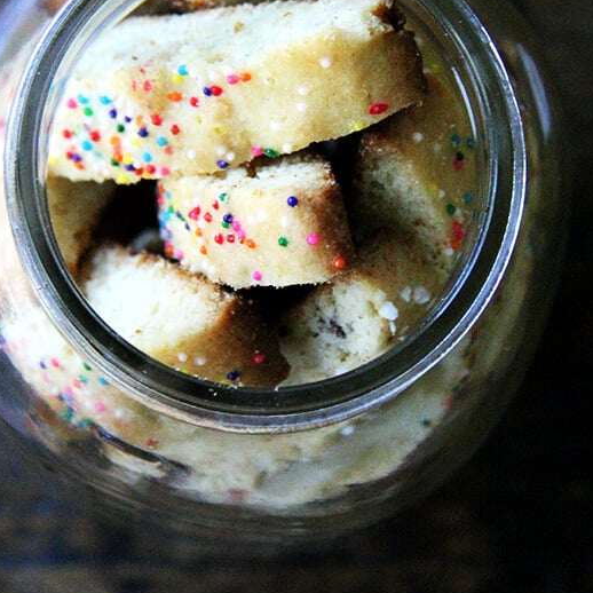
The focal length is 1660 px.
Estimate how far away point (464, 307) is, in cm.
30.5
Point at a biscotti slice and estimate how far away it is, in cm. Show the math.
Position in the image: (231, 85)
Edge pixels: (53, 126), (413, 44)
Apparent span = √((413 − 53)² + (126 − 44)²) = 369 px
Physical span ≈ 7.1 cm
Depth = focal length × physical span / apparent span = 1660 × 7.1 / 369 = 31.9 cm
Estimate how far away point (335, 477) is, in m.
0.338
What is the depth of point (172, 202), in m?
0.327
